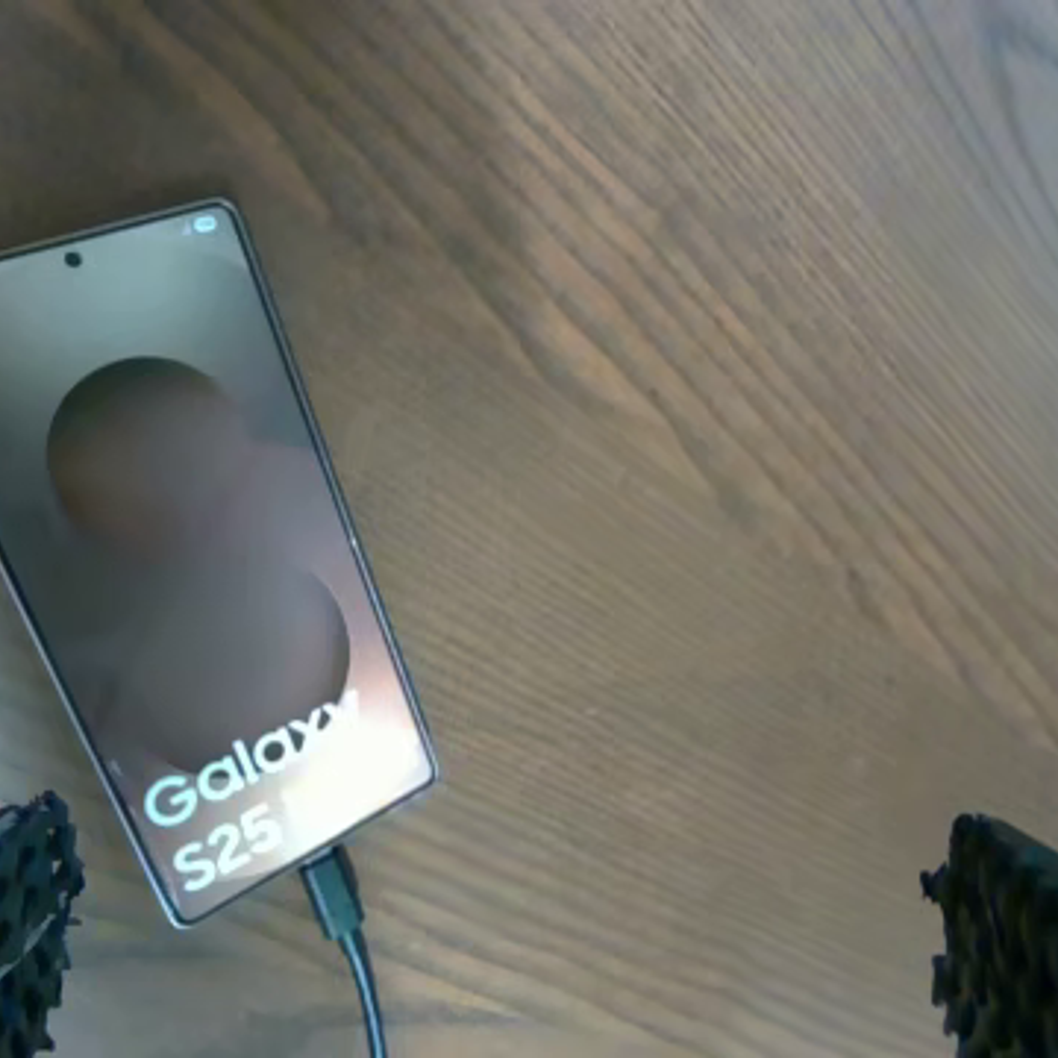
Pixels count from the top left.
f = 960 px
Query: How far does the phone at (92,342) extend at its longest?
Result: around 160 mm
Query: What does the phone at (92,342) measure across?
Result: 78 mm or so.
